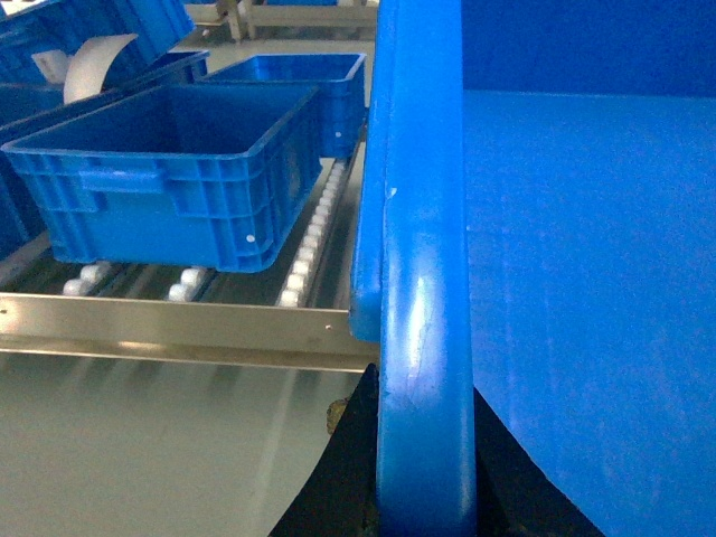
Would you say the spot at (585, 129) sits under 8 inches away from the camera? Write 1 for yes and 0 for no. 0
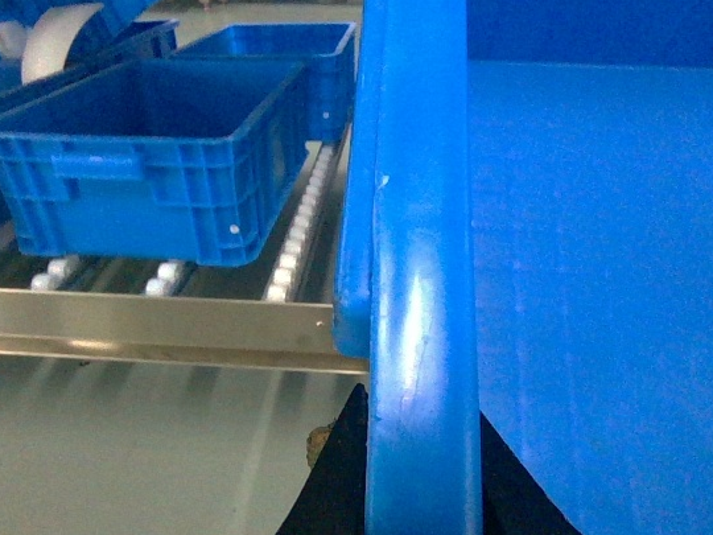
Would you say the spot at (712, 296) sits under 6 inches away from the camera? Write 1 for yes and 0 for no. 0
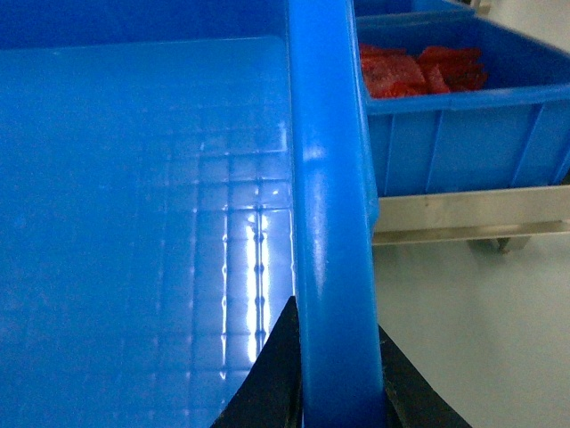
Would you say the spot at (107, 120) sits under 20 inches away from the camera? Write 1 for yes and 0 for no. 1
